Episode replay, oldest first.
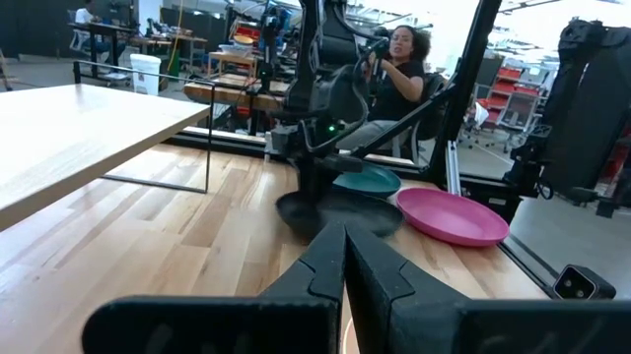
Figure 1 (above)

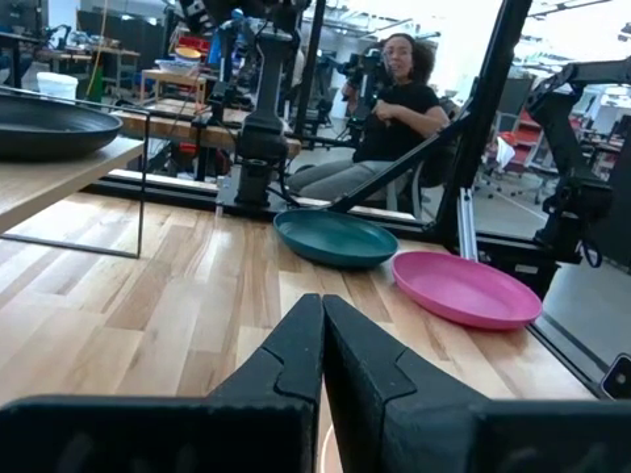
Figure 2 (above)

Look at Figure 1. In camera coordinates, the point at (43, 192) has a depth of 18.6 cm.
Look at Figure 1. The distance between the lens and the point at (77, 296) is 29.9 cm.
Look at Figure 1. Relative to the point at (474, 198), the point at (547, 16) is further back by 322.4 cm.
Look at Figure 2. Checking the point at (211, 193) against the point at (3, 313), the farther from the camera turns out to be the point at (211, 193).
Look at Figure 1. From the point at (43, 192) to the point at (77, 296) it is 16.7 cm.
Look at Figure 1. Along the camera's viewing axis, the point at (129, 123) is 33.2 cm out.
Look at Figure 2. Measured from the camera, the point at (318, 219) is 73.5 cm away.
